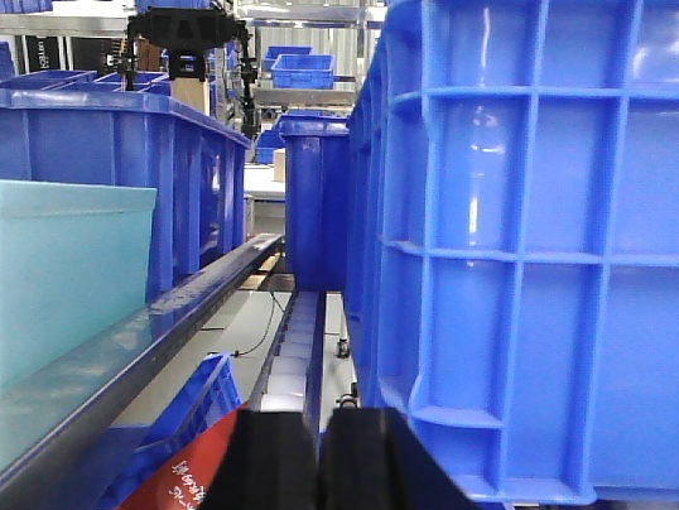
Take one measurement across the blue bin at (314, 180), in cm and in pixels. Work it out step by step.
True size ≈ 17.0 cm
Edge pixels: (314, 116), (314, 289)
Size in the image = 289 - 116 = 173 px
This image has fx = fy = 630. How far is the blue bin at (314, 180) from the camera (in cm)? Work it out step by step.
Depth = focal length × true size / size in the image = 630 × 17.0 / 173 = 61.9 cm
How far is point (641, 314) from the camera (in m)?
0.202
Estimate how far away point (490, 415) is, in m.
0.212
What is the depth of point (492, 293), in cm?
20.5
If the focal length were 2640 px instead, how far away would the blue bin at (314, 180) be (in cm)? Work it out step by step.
Depth = focal length × true size / size in the image = 2640 × 17.0 / 173 = 259.4 cm
